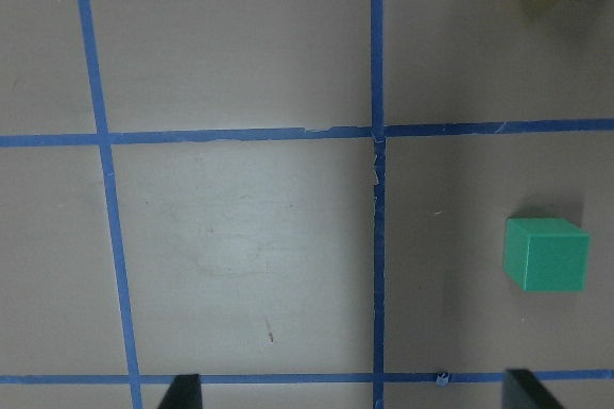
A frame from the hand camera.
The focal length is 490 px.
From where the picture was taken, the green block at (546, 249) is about 39.1cm away.
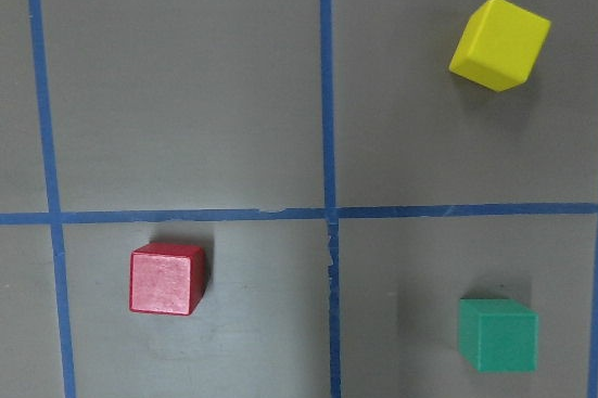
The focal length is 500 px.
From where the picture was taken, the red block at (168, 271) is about 39.3cm away.
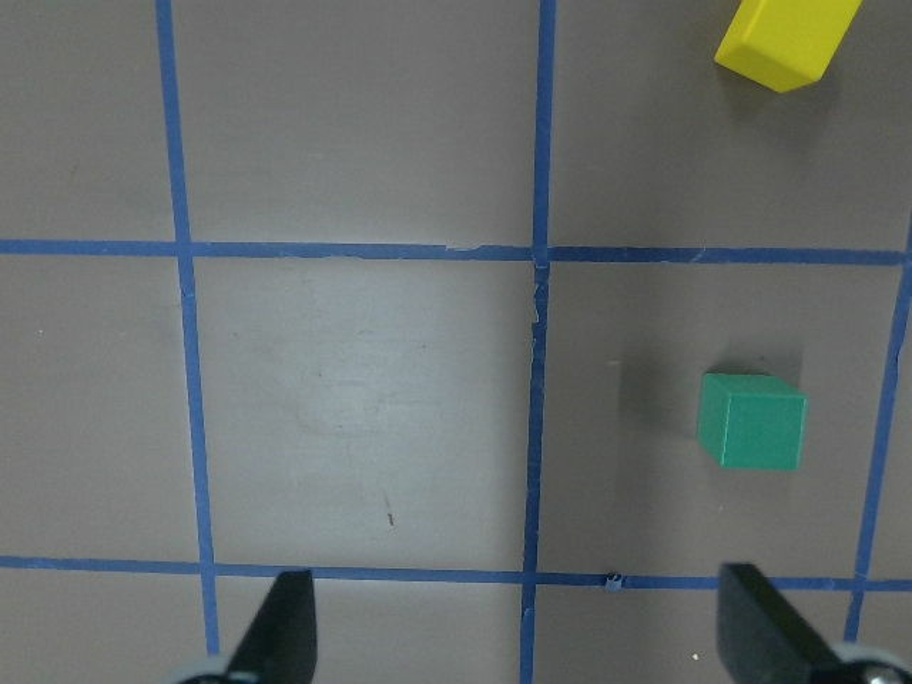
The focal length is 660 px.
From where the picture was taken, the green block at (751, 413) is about 40.5cm away.
